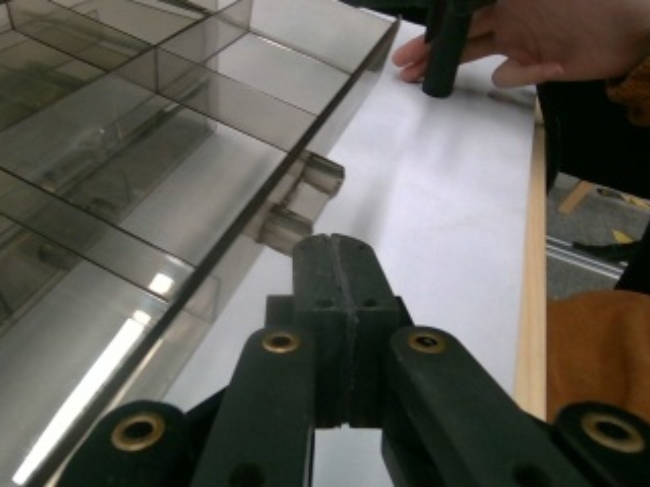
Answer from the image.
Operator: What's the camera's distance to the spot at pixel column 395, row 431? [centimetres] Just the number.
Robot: 7.6
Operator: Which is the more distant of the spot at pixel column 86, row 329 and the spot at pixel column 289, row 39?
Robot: spot at pixel column 289, row 39
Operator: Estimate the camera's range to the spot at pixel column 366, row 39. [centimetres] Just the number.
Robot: 39.8
